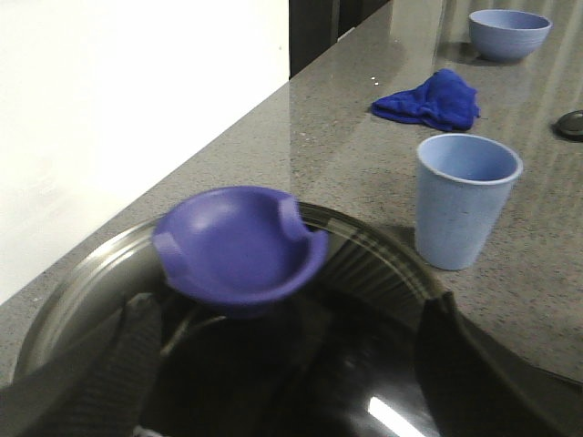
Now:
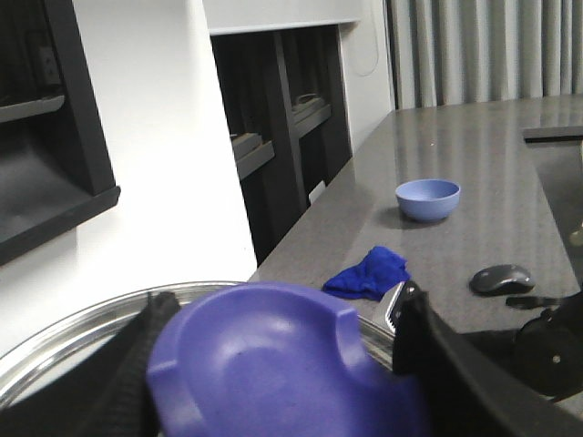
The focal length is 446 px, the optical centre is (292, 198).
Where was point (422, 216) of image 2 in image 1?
[496, 50]
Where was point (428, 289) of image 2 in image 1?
[499, 126]
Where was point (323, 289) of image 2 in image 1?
[371, 109]
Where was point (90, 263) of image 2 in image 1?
out of view
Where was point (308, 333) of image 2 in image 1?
moved
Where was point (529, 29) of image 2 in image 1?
out of view
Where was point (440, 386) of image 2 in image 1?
on the gripper
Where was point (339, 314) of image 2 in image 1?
moved
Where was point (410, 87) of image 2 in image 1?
out of view
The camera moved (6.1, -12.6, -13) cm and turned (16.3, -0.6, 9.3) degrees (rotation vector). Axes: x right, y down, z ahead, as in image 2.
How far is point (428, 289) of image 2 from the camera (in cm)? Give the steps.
Match in image 1: (499, 126)
Lens distortion: small
Without the rotation = (499, 126) rotated by (-16.3, 0.6, -9.3) degrees = (497, 221)
Parallax in x = 497 - 428 = 69 px
Pixels from centre = 497 - 292 = 205 px
Depth = (focal length · move right - pixels from centre · move ahead) / parallax = (446 · 6.1 - 205 · (-13)) / 69 = (2720.6 - (-2665)) / 69 = 5385.6 / 69 = 78.1 cm
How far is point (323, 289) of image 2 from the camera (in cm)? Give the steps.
Match in image 1: (371, 109)
Lens distortion: small
Without the rotation = (371, 109) rotated by (-16.3, 0.6, -9.3) degrees = (369, 225)
Parallax in y = 225 - 289 = -64 px
Pixels from centre = 225 - 198 = 27 px
Depth = (focal length · move down - pixels from centre · move ahead) / parallax = (446 · (-12.6) - 27 · (-13)) / (-64) = (-5619.6 - (-351)) / (-64) = -5268.6 / (-64) = 82.3 cm
